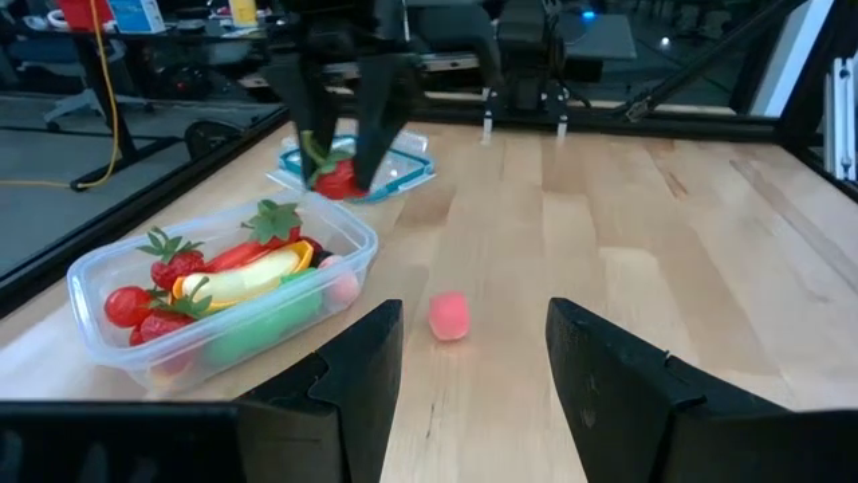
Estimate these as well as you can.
Q1. Reading the objects left to right like words in a sentence, does the tupperware near [185, 356] come before or after the pink ball near [448, 303]?
A1. Before.

Q2. The strawberry near [180, 262] lands on which side, right or left, if the image is flipped side-to-side?
A2. Right.

Q3. To crop this photo so the tupperware near [185, 356] stays in but the pink ball near [448, 303] is cut off, which side should I trim from, left or right?
A3. Right.

Q4. From which side should air be blown at the small red fruit near [126, 303] to move it toward the photo's middle, left or right?
A4. Left.

